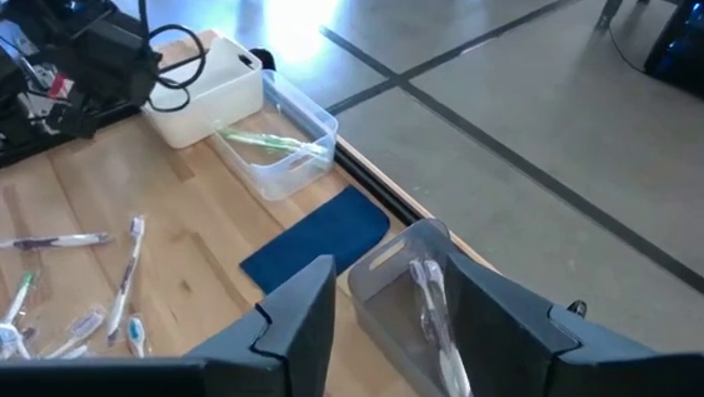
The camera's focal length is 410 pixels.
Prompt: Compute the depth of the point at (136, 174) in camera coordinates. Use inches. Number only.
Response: 24.6

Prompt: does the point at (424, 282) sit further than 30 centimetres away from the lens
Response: Yep

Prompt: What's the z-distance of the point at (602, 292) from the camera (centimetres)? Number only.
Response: 142.0

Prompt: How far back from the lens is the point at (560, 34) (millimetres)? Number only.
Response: 2542

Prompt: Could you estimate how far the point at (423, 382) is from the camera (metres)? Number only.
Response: 0.415

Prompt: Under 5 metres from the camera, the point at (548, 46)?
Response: Yep

